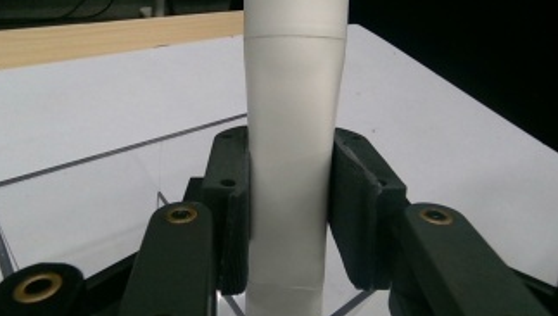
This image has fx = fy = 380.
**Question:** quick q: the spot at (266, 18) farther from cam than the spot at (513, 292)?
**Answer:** yes

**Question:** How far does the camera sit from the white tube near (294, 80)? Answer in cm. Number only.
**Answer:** 8.8

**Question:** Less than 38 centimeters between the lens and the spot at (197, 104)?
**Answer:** yes

